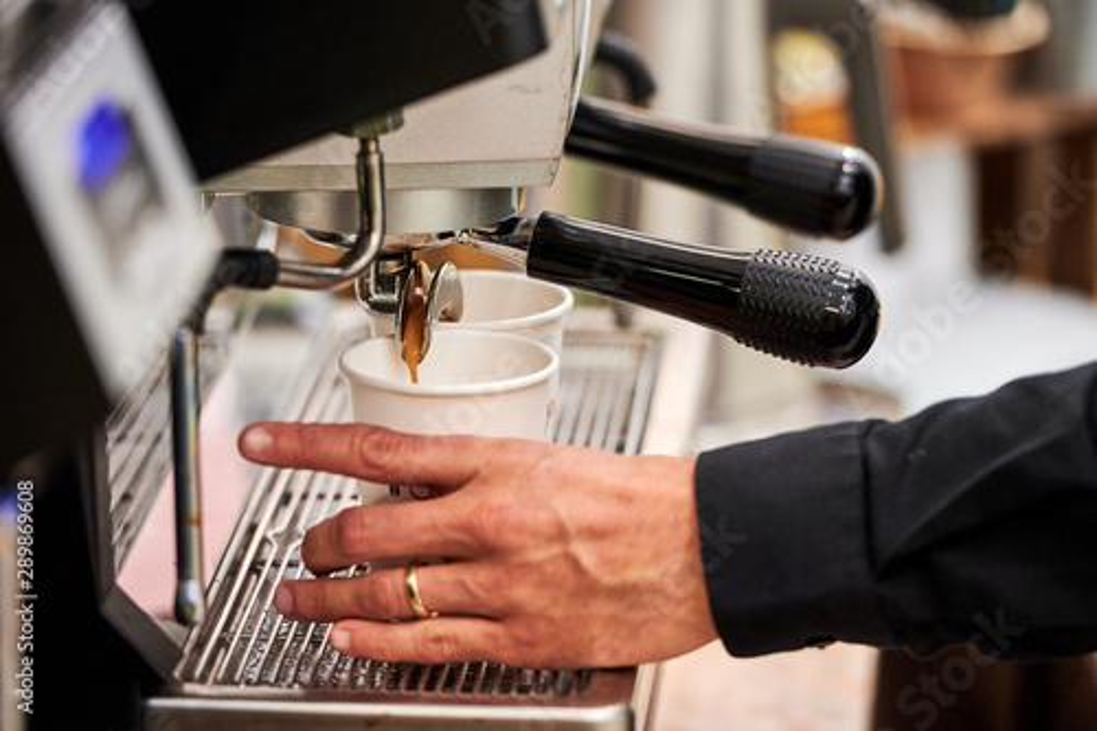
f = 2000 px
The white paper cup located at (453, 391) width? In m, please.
About 0.080 m across.
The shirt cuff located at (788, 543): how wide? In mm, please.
Maybe 79 mm.
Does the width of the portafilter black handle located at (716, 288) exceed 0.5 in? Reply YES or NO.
YES
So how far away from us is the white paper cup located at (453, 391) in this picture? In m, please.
It's roughly 0.743 m from the lens.
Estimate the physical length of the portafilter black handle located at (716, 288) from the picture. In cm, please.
Roughly 13.2 cm.
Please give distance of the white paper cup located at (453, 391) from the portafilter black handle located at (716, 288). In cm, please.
About 10.5 cm, straight-line.
